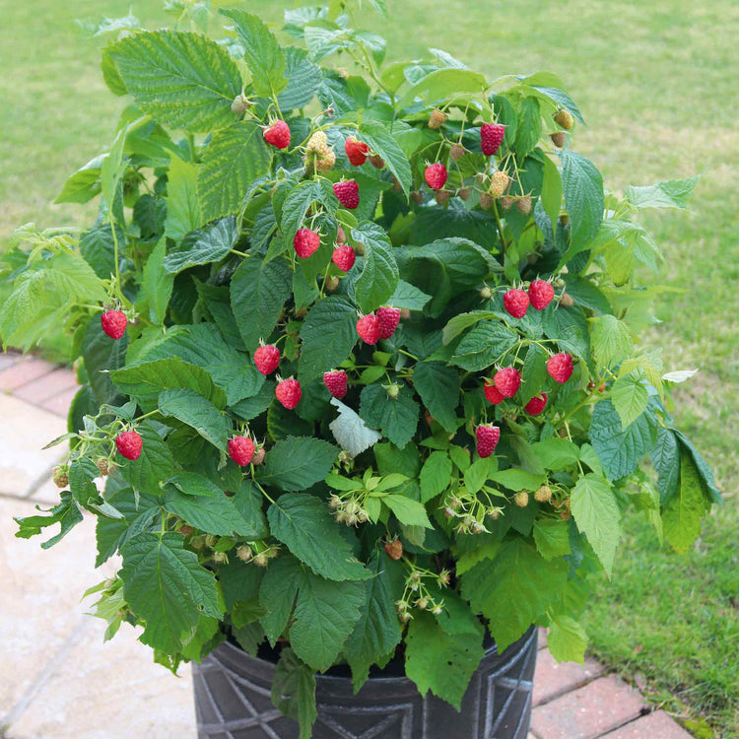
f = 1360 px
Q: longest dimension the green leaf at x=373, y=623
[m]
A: Estimated 0.133 metres.
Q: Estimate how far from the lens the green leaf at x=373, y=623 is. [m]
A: It's 1.299 metres away.
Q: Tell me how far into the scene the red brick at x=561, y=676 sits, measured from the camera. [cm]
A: The depth is 178.9 centimetres.
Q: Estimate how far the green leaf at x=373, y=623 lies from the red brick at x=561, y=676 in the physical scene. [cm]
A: Around 57.2 centimetres.
